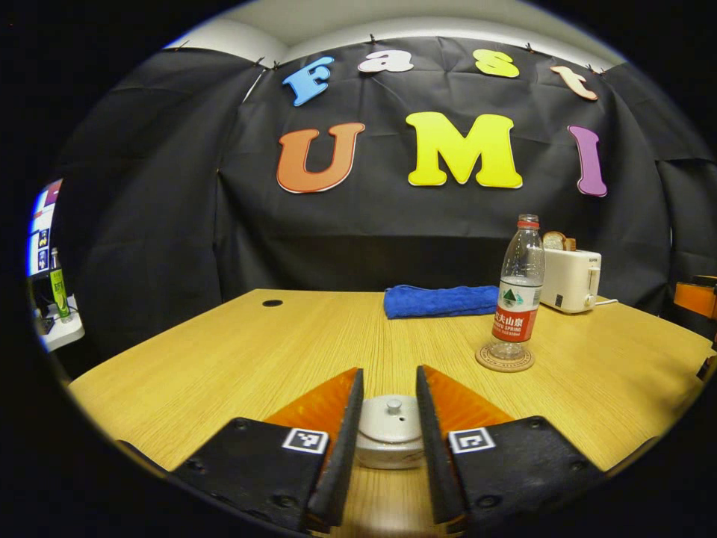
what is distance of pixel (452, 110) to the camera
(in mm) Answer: 591 mm
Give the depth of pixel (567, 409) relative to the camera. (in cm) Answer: 13.0 cm
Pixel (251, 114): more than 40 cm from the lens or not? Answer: yes
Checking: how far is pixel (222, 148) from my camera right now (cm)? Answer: 75.1 cm
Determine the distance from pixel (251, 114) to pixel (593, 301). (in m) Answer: 1.399 m
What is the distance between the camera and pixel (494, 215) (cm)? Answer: 59.4 cm
